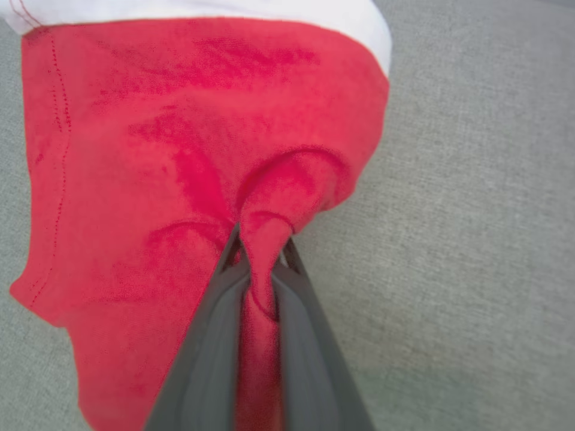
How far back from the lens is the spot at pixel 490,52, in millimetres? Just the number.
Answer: 175
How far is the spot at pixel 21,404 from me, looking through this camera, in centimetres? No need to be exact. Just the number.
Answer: 14
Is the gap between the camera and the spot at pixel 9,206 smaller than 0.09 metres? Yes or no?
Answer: No
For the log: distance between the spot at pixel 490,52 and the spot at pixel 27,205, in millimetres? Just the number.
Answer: 292
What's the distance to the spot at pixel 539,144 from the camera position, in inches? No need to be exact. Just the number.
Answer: 6
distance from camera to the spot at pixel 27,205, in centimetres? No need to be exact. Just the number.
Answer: 16
